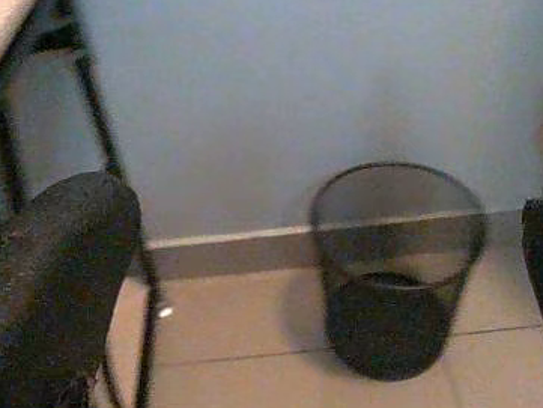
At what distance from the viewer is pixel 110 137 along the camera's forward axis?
840 millimetres

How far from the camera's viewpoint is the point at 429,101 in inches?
35.85

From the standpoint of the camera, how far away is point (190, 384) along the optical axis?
38.32 inches

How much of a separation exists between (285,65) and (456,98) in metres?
0.265

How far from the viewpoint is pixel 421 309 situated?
2.804ft

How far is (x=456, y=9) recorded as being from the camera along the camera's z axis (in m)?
0.825

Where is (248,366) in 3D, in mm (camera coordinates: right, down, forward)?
(-35, 255, 987)

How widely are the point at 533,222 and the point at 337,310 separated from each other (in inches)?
33.03

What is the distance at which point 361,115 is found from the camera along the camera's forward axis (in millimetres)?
920

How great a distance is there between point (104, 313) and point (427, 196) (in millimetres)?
972

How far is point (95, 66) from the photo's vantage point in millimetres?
840

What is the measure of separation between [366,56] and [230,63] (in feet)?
0.629

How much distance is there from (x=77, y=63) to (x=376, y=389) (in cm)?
63.3

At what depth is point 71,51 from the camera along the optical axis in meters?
0.749

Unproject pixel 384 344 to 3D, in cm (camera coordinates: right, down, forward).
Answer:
(16.2, 20.1, 89.6)

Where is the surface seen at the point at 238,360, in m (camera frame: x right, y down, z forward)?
(-0.052, 0.248, 0.995)

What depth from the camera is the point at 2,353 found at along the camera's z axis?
0.203ft

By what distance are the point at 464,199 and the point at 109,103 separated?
561mm
